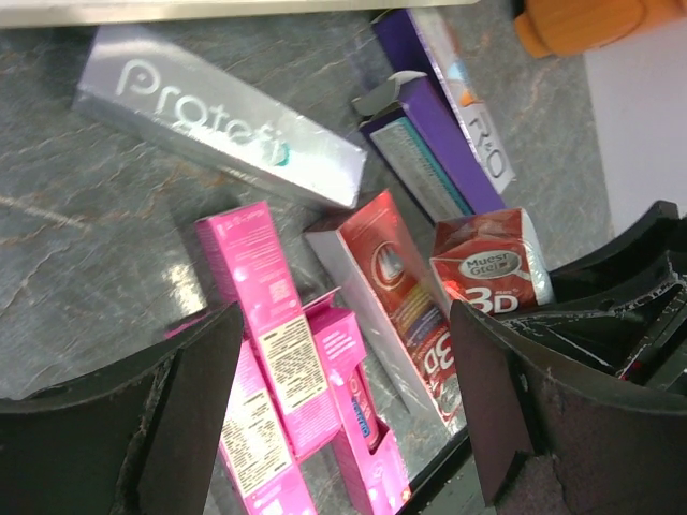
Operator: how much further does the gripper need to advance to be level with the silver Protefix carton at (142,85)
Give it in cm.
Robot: 11.7 cm
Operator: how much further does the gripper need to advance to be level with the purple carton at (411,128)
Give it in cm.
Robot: 19.9 cm
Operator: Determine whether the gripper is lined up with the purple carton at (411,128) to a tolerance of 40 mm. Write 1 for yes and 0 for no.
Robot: 0
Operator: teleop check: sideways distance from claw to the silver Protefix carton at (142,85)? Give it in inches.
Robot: 4.0 in to the left
